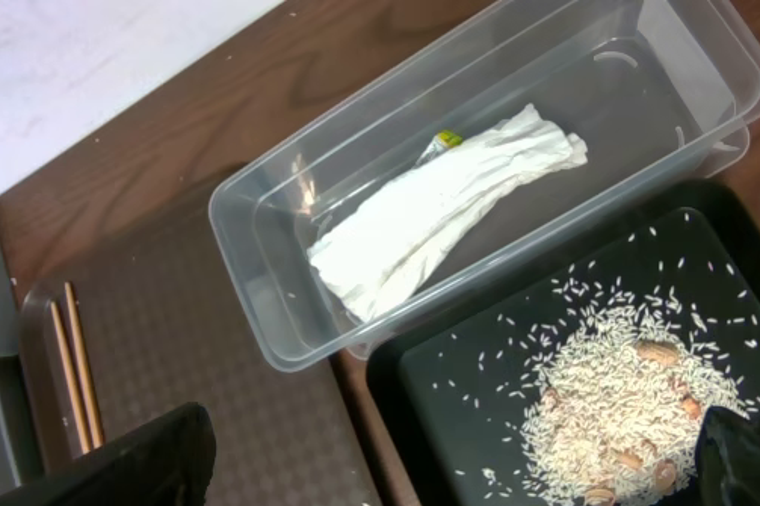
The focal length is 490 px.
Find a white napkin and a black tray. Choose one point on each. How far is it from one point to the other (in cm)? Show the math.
White napkin: at (378, 256), depth ~ 35.0 cm
Black tray: at (447, 432), depth ~ 36.5 cm
Offset across the image ~ 14.0 cm
Depth offset = 36.5 - 35.0 = 1.5 cm
Distance = sqrt(offset across the image**2 + depth offset**2) = sqrt(14.0**2 + 1.5**2) = 14.1 cm
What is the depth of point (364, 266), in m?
0.35
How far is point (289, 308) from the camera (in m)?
0.33
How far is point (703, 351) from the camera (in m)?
0.32
